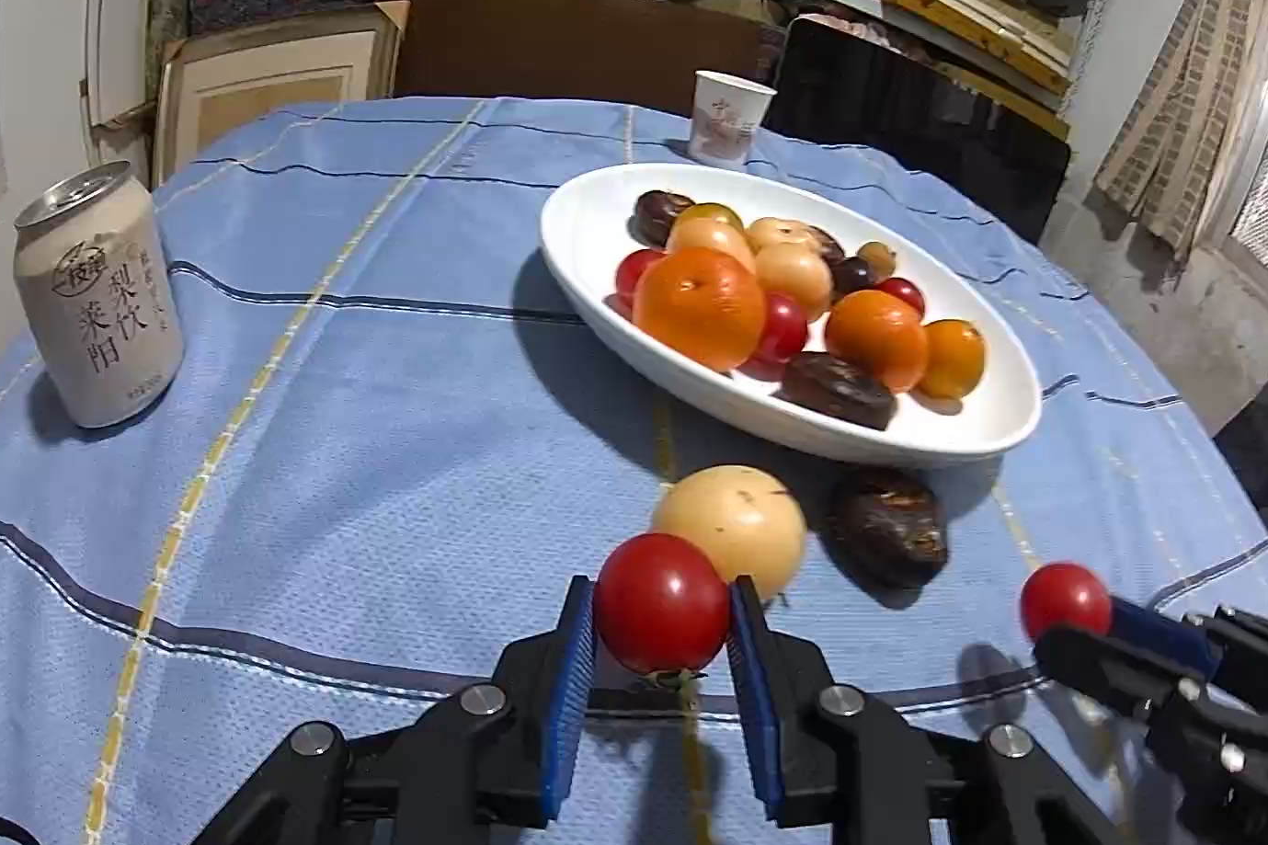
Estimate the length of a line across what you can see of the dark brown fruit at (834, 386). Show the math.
Physical span ≈ 4.1 cm
Edge pixels: (785, 369), (894, 408)
Span in the image = sqrt((894 - 785)^2 + (408 - 369)^2) = 116 px
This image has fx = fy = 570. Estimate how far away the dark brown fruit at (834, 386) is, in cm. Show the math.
Distance from the camera = focal length * physical span / span in the image = 570 * 4.1 / 116 = 20.1 cm
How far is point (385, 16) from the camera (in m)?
0.833
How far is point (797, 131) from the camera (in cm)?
115.2
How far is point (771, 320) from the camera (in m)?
0.211
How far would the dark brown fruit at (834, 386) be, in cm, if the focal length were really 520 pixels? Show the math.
Distance from the camera = focal length * physical span / span in the image = 520 * 4.1 / 116 = 18.4 cm
